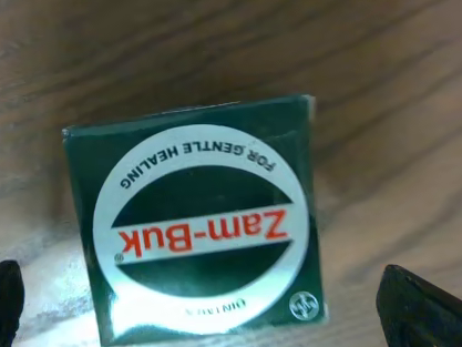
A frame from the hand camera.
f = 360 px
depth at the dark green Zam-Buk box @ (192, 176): 3.5 in
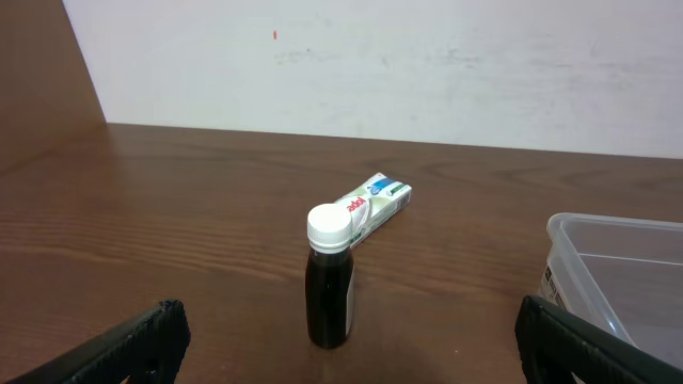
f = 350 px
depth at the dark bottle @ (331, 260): 9.2 in
